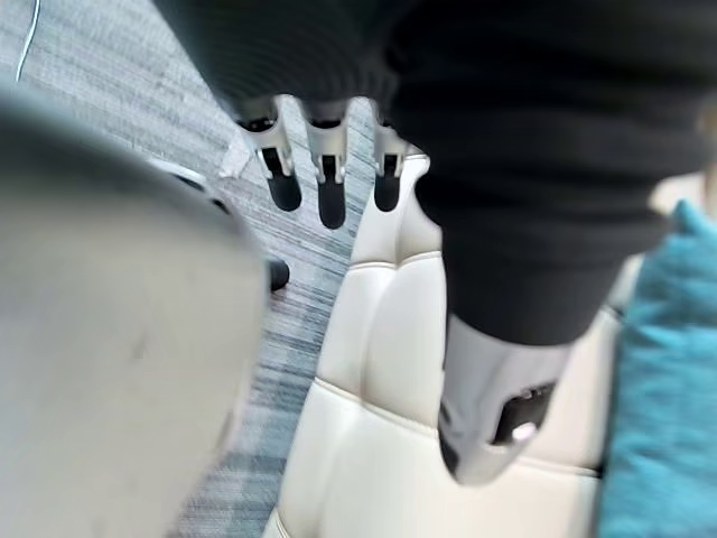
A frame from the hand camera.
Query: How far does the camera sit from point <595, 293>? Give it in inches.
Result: Maybe 2.6in.
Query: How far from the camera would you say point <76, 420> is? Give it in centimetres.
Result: Depth: 9.3cm.
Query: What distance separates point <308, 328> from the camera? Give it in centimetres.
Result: 65.3cm, roughly.
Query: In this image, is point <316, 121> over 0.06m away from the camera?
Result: Yes.
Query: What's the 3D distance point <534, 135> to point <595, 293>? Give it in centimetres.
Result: Close to 3.4cm.
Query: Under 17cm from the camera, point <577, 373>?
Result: No.
